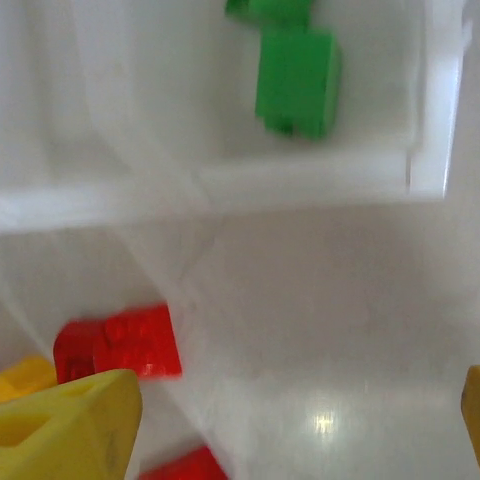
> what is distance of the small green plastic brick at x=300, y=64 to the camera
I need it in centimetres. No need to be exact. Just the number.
17
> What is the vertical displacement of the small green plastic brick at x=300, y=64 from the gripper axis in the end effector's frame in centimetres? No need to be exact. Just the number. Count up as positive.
7
